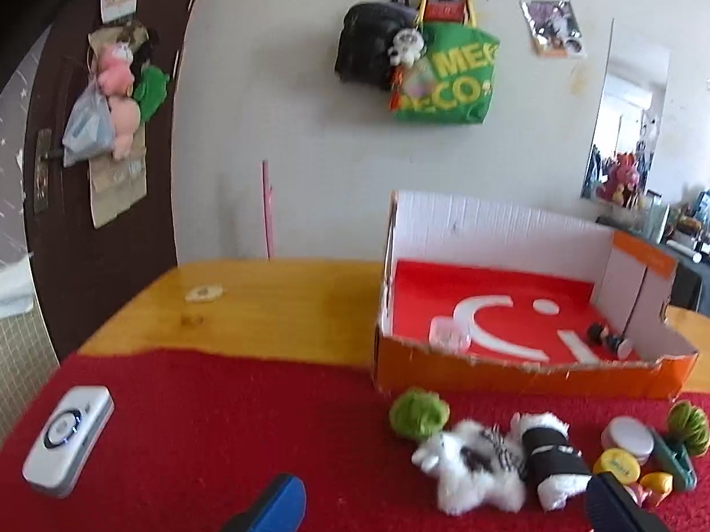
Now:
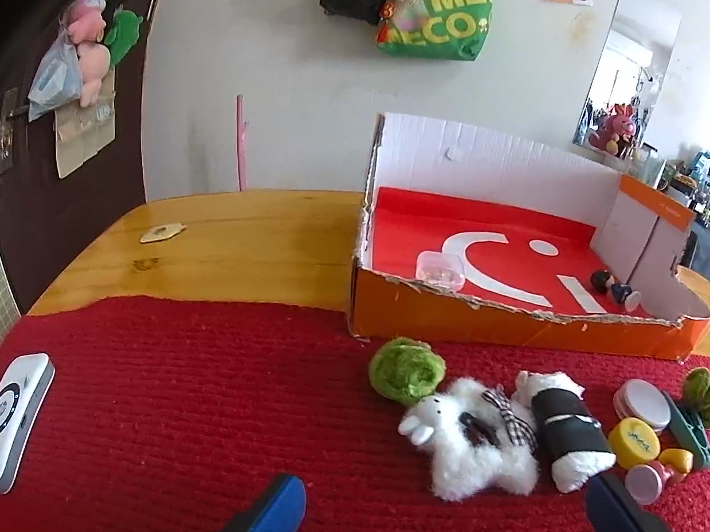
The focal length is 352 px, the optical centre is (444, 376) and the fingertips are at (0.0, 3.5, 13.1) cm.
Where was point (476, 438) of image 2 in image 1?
[474, 466]
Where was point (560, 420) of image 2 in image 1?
[544, 451]
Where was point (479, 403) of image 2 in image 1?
[477, 439]
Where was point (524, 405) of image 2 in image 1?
[516, 440]
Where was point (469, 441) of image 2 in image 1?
[468, 467]
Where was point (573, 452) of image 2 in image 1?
[554, 475]
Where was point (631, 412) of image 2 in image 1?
[614, 444]
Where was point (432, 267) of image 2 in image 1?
[443, 331]
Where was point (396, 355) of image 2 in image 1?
[410, 403]
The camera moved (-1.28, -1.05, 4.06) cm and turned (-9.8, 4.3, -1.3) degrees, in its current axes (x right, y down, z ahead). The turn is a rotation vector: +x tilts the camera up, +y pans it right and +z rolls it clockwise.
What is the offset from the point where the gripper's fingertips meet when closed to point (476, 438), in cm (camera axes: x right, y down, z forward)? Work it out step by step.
Same point in image 1: (474, 466)
Lens distortion: small
Corrected for the turn = (474, 466) rotated by (9.8, -4.3, 1.3) degrees = (446, 404)
Shift in y = 404 - 438 = -34 px
Pixels from centre = 404 - 376 = 28 px
Depth = (focal length * move down - pixels from centre * move ahead) / shift = (352 * (-1.05) - 28 * 4.06) / (-34) = (-369.6 - 113.68) / (-34) = -483.28 / (-34) = 14.2 cm
Right of the camera = (x - centre x) * depth / focal length = (476 - 444) * 14.2 / 352 = 1.3 cm
Down from the camera = (y - centre y) * depth / focal length = (438 - 376) * 14.2 / 352 = 2.5 cm
From the fingertips = (right, down, depth) - fingertips = (1.3, 2.5, 14.2) - (0.0, 3.5, 13.1) = (1.3, -1.0, 1.1) cm
Between the fingers? maybe
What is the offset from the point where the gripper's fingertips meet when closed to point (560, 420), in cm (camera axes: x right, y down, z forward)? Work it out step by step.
Same point in image 1: (544, 451)
Lens distortion: small
Corrected for the turn = (544, 451) rotated by (9.8, -4.3, 1.3) degrees = (513, 391)
Shift in x = 513 - 560 = -47 px
Pixels from centre = 513 - 444 = 69 px
Depth = (focal length * move right - pixels from centre * move ahead) / shift = (352 * (-1.28) - 69 * 4.06) / (-47) = (-450.56 - 280.14) / (-47) = -730.7 / (-47) = 15.5 cm
Right of the camera ~ 5.4 cm
Down from the camera ~ 2.1 cm
From the fingertips = (right, down, depth) - fingertips = (5.4, 2.1, 15.5) - (0.0, 3.5, 13.1) = (5.4, -1.4, 2.4) cm
Between the fingers? no
